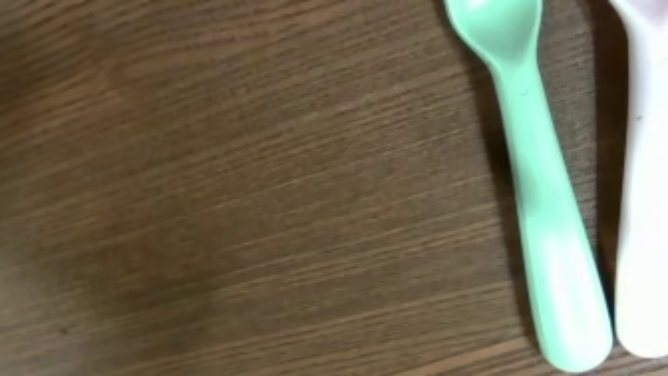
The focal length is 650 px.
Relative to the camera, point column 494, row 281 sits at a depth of 21.2 cm.
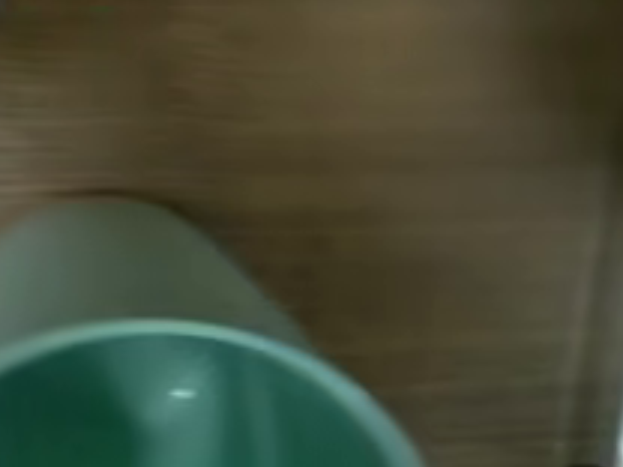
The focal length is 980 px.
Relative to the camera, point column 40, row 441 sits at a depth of 19.3 cm.
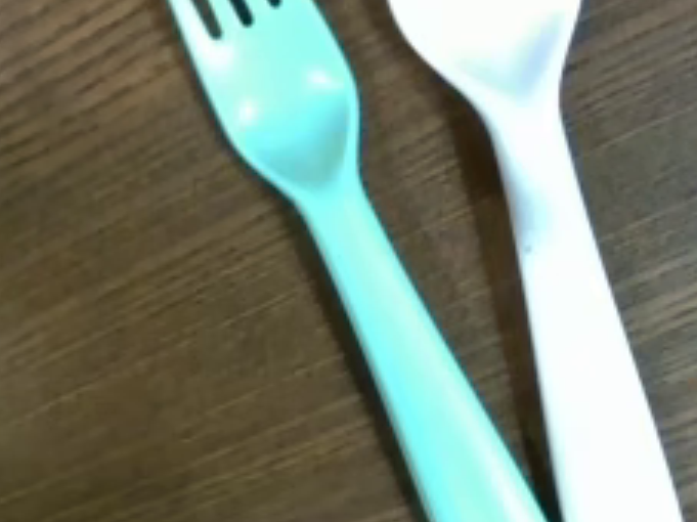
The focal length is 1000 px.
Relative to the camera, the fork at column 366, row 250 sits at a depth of 19.0 cm.
